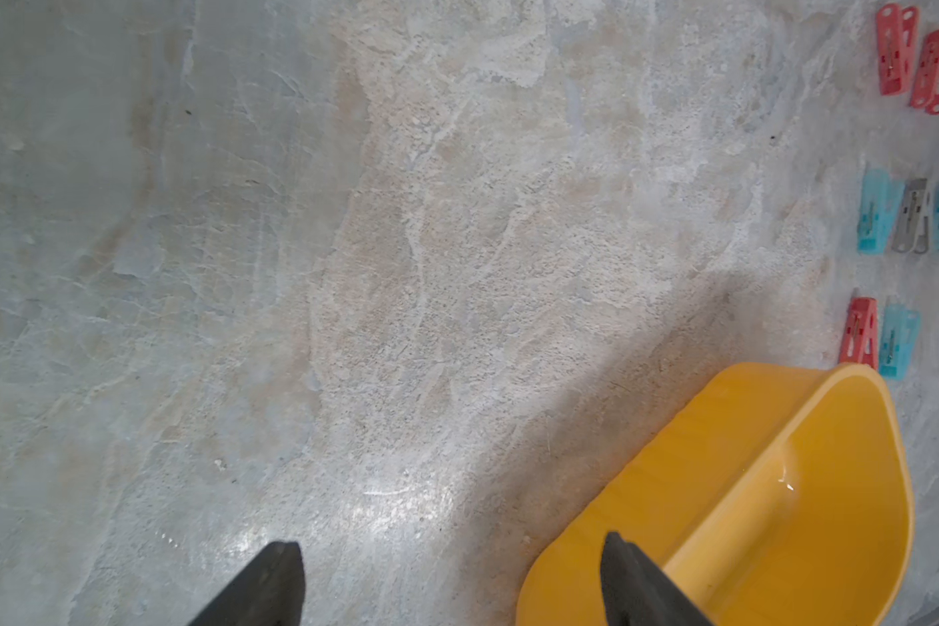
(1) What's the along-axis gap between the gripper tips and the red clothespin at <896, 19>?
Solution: ~30.3cm
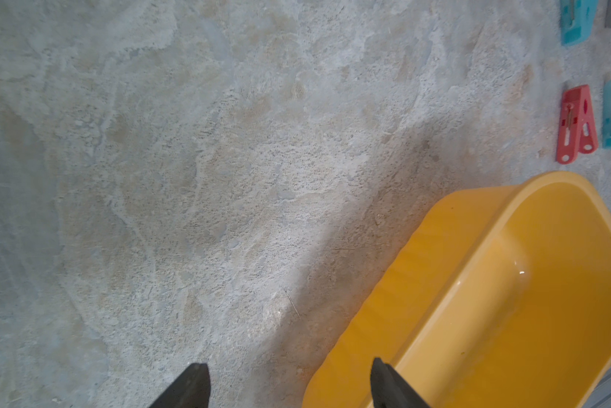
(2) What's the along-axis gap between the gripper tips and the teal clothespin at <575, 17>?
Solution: ~17.7cm
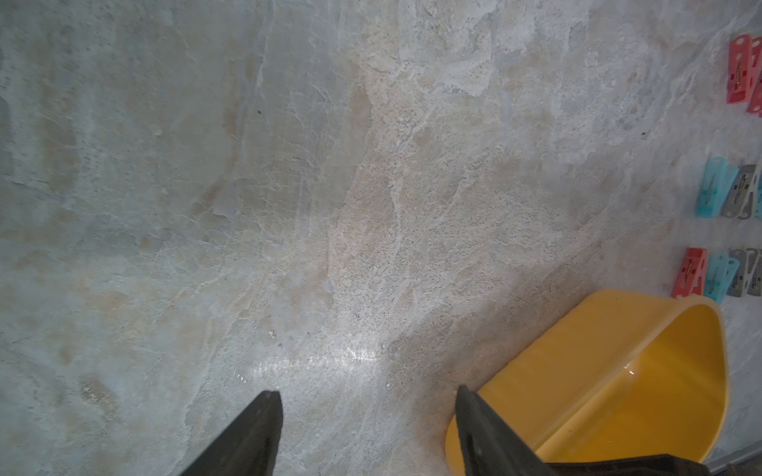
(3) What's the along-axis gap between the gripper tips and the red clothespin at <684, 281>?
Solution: ~18.2cm
